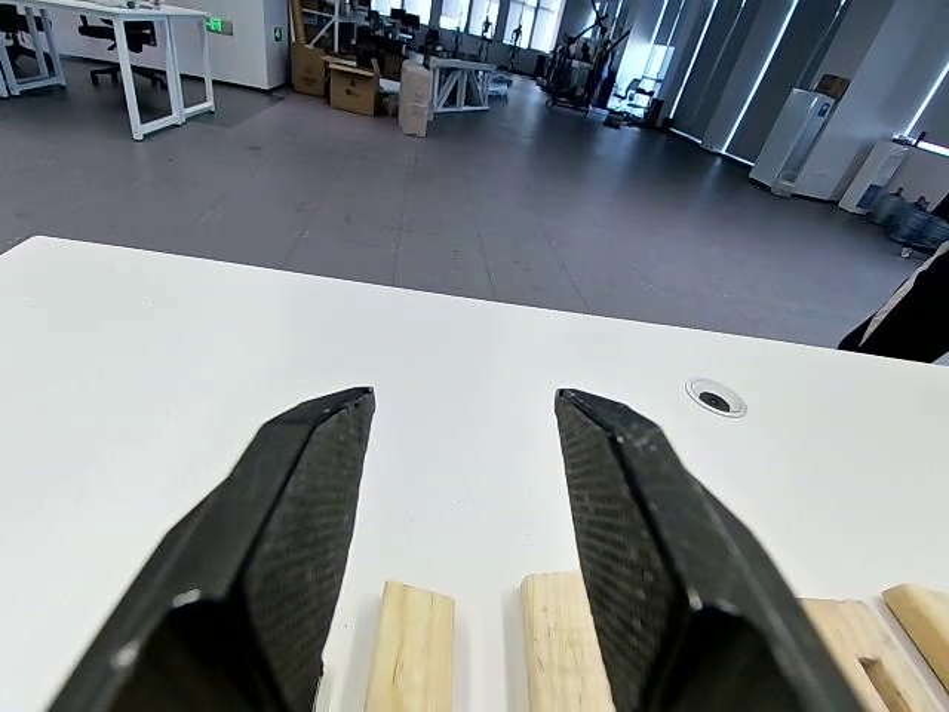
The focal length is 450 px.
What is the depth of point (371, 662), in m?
0.211
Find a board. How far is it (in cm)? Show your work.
Location: (412, 659)
Edges: (375, 645), (452, 655)
Span in the image = sqrt((452 - 375)^2 + (655 - 645)^2) = 78 px
True span: about 3.5 cm
Distance = focal length * true span / span in the image = 450 * 3.5 / 78 = 20.2 cm
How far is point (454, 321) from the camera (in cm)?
46.7
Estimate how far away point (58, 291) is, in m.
0.381
